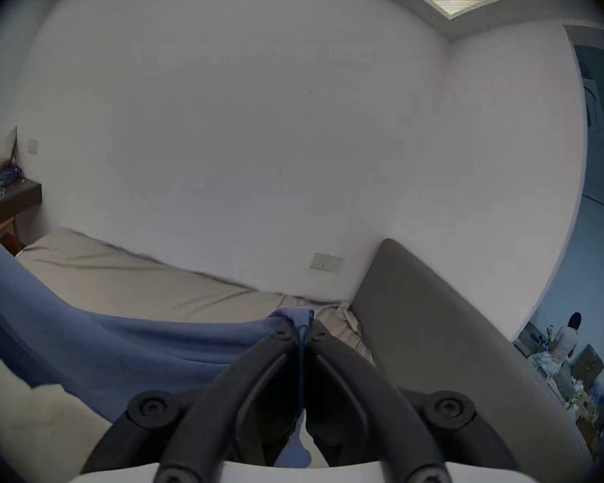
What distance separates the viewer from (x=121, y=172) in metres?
0.77

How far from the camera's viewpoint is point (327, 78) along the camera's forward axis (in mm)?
762

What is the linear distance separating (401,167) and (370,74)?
0.50m

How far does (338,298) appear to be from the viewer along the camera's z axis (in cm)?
125.6

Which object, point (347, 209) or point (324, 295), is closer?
point (347, 209)

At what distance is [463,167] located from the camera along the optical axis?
2.315 feet

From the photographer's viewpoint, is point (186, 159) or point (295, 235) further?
point (295, 235)

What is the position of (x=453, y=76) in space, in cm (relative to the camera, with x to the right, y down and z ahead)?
(84.9, -91.1, 72.6)

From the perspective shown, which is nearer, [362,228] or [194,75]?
[194,75]

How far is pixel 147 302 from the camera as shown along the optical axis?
719 millimetres

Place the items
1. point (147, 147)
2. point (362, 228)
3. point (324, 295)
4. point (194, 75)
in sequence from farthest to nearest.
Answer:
point (324, 295) → point (362, 228) → point (147, 147) → point (194, 75)

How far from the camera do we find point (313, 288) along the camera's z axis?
47.03 inches

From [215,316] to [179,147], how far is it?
2.527ft

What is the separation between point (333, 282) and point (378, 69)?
3.863ft

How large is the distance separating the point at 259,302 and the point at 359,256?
1.959 ft

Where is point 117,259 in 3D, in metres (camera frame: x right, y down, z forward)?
(-0.965, 0.104, 0.825)

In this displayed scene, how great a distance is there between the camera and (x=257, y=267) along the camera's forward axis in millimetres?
1089

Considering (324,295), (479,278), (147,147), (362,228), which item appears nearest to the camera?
(479,278)

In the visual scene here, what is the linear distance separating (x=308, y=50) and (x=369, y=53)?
1.009 ft

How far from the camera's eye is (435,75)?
0.78m

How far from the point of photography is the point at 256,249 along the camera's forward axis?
1.05 meters

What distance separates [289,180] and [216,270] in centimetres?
59.9

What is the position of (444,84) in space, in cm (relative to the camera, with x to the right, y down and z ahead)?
(82.1, -88.7, 79.4)
